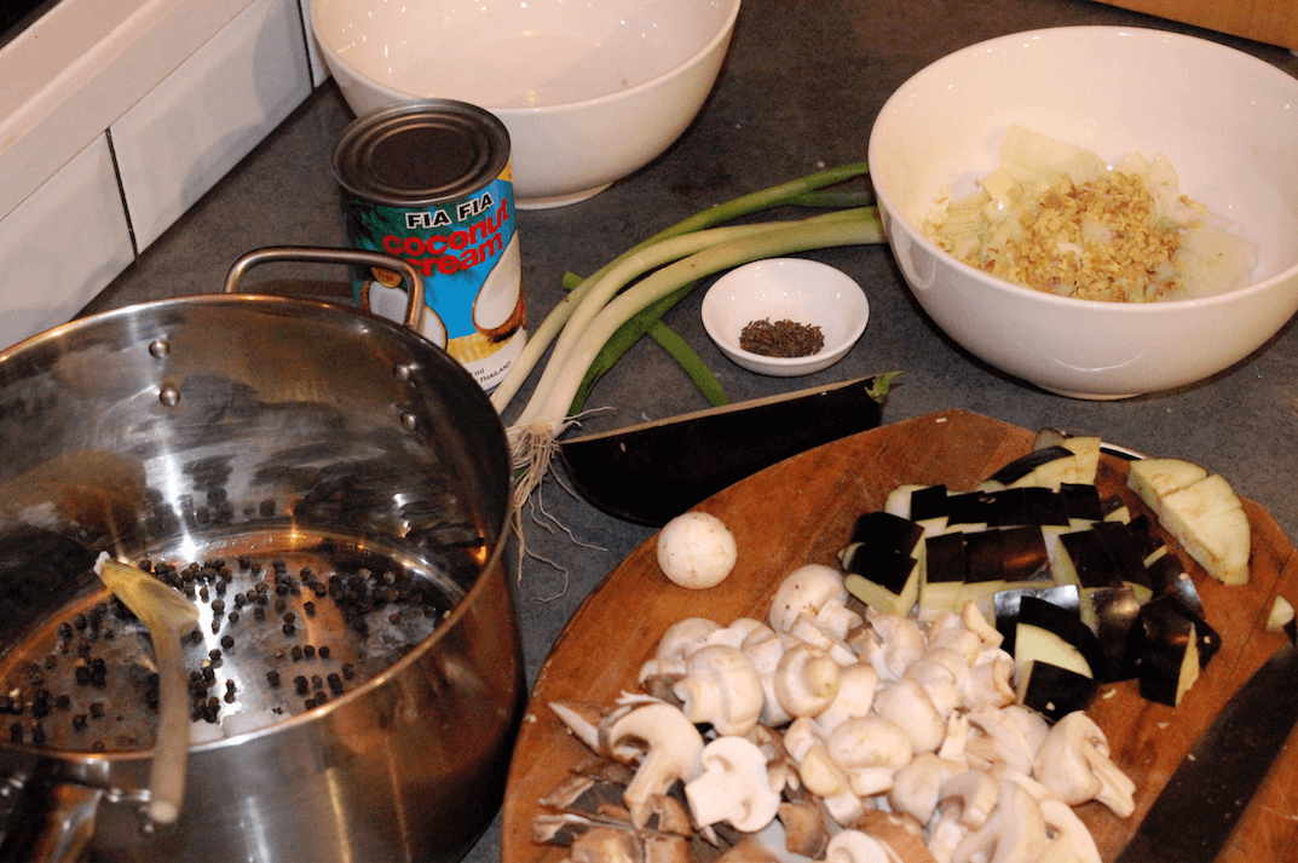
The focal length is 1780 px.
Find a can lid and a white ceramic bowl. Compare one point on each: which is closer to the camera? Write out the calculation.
Can lid: at (421, 153), depth ≈ 74.4 cm
White ceramic bowl: at (785, 303), depth ≈ 85.5 cm
Depths: 74.4 < 85.5
Answer: can lid
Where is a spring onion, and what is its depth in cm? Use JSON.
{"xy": [659, 285], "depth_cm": 83.4}
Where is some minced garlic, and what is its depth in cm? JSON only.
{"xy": [1088, 228], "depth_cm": 80.4}
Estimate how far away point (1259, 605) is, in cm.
69.2
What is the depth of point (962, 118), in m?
0.844
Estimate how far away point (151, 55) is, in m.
0.843
